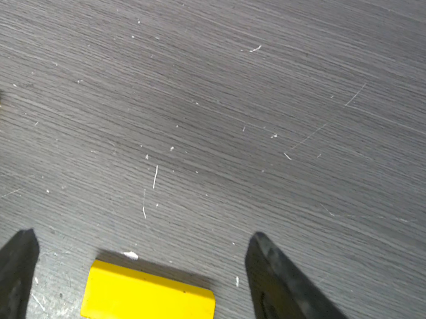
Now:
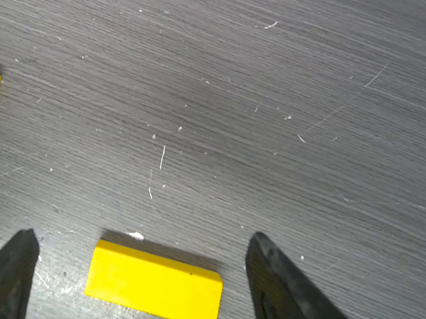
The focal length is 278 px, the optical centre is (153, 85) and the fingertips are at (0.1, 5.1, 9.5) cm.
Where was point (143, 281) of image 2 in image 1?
[137, 300]
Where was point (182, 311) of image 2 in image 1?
out of view
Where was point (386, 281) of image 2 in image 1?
[373, 294]
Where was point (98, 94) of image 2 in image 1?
[93, 116]
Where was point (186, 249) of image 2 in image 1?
[180, 267]
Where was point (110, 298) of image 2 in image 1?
[105, 318]
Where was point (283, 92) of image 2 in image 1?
[268, 112]
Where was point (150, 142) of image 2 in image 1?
[143, 162]
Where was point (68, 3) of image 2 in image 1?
[64, 31]
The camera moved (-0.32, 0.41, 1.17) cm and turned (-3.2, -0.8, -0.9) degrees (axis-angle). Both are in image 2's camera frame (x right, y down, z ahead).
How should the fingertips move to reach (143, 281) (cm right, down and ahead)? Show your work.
In image 1: (137, 300)
Lens distortion: small
Without the rotation = (137, 300) rotated by (3.2, 0.8, 0.9) degrees = (138, 276)
Parallax in x = 138 − 143 = -5 px, too small to triangulate
Depth ≈ 18.4 cm
Right of the camera ≈ -0.7 cm
Down from the camera ≈ 12.1 cm
From the fingertips = (right, down, depth) − fingertips = (-0.7, 12.1, 18.4) − (0.1, 5.1, 9.5) = (-0.8, 7.0, 8.9) cm
Would the fingertips close on that exact spot? no
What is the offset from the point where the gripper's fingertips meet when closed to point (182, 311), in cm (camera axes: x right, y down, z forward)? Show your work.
In image 1: out of view, so can't triangulate
Depth ≈ 18.1 cm
Right of the camera ≈ 1.9 cm
Down from the camera ≈ 13.7 cm
From the fingertips = (right, down, depth) − fingertips = (1.9, 13.7, 18.1) − (0.1, 5.1, 9.5) = (1.8, 8.6, 8.6) cm
Would the fingertips close on that exact spot? no
